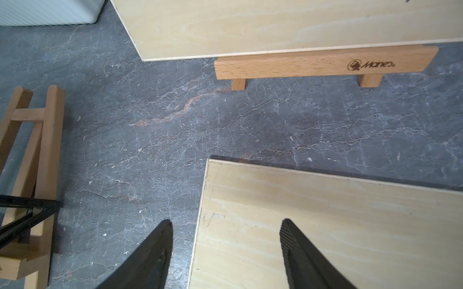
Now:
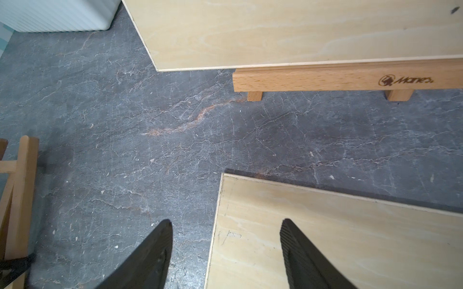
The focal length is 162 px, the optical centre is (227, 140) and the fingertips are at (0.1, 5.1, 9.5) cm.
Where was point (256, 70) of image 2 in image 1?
[236, 57]
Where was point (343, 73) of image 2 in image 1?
[315, 58]
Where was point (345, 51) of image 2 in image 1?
[317, 39]
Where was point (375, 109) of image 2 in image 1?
[349, 95]
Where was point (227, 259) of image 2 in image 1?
[212, 238]
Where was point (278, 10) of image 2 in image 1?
out of view
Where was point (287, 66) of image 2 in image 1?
[265, 53]
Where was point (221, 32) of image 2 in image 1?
[202, 20]
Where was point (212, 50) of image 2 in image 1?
[194, 39]
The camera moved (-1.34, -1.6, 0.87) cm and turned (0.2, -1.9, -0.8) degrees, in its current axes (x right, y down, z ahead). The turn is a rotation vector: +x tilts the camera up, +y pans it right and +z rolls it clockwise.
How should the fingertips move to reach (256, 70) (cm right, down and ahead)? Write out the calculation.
In image 1: (236, 57)
Lens distortion: small, but non-square pixels can throw off triangulation
Depth by eye ~ 17.5 cm
Right of the camera ~ 3.1 cm
Down from the camera ~ -7.1 cm
From the fingertips = (right, down, depth) - fingertips = (3.1, -7.1, 17.5) - (0.1, 5.1, 9.5) = (3.0, -12.2, 8.0) cm
Between the fingers? no
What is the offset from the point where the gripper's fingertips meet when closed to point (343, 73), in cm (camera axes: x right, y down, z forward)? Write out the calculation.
In image 1: (315, 58)
Lens distortion: small
Without the rotation = (315, 58) rotated by (-0.2, 1.9, 0.8) degrees = (323, 58)
Parallax in x = 323 - 343 = -20 px
Pixels from centre = 323 - 227 = 96 px
Depth = (focal length * move right - pixels from centre * move ahead) / parallax = (162 * (-1.34) - 96 * 0.87) / (-20) = (-217.08 - 83.52) / (-20) = -300.6 / (-20) = 15.0 cm
Right of the camera ~ 10.8 cm
Down from the camera ~ -5.8 cm
From the fingertips = (right, down, depth) - fingertips = (10.8, -5.8, 15.0) - (0.1, 5.1, 9.5) = (10.7, -10.9, 5.5) cm
Between the fingers? no
